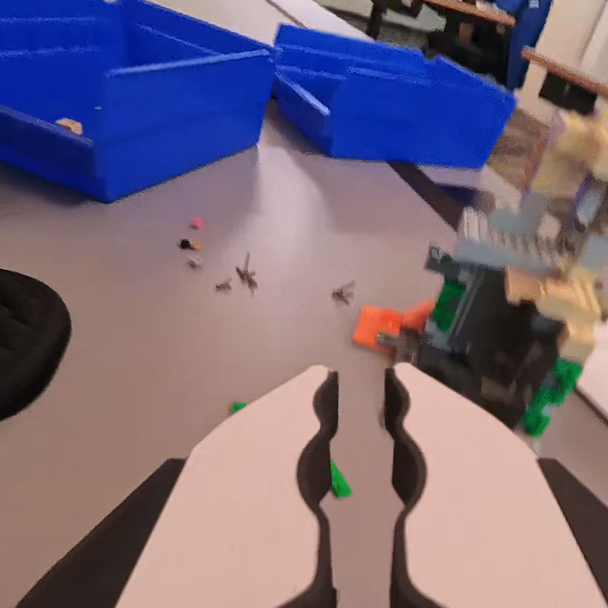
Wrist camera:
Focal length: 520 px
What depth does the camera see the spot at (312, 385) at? 11.6cm
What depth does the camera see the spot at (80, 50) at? 66.7cm
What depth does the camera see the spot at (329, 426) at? 11.4cm
